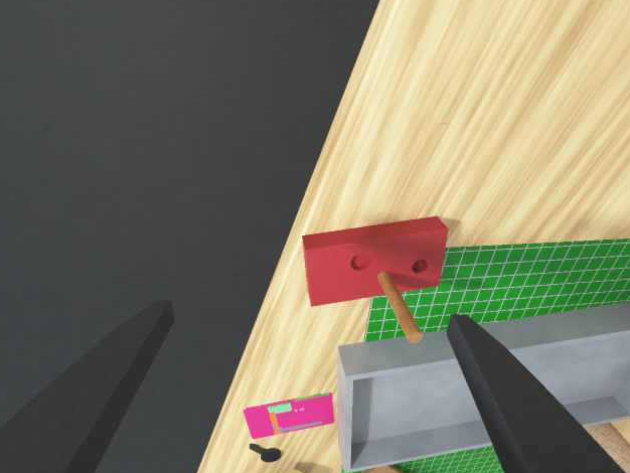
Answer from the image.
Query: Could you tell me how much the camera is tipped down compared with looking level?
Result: ~57 deg
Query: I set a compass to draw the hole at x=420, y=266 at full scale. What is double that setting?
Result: ~1.2 centimetres
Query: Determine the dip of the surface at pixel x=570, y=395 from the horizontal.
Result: ~0 deg
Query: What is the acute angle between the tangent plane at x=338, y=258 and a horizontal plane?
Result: ~0 deg
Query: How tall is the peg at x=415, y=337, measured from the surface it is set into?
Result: ~5.7 centimetres
